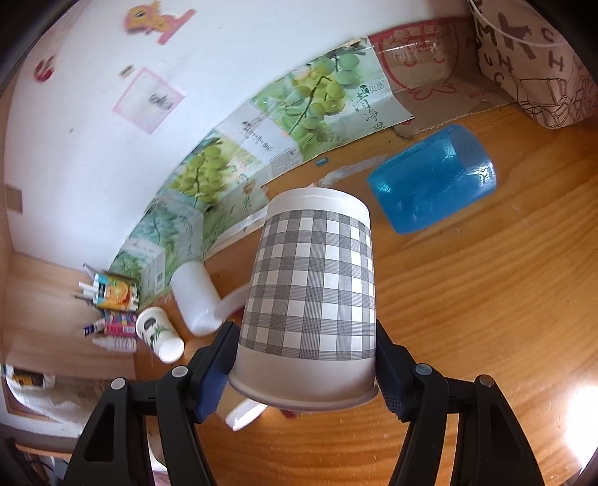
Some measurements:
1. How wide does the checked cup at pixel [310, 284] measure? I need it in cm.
Close to 5.2 cm.
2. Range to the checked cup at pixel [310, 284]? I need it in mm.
Roughly 80 mm from the viewpoint.
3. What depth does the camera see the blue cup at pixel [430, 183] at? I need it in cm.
It's about 14.6 cm away.
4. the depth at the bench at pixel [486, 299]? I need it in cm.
Roughly 14.6 cm.
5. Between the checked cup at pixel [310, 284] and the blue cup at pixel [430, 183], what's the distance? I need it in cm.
Somewhere around 13.3 cm.
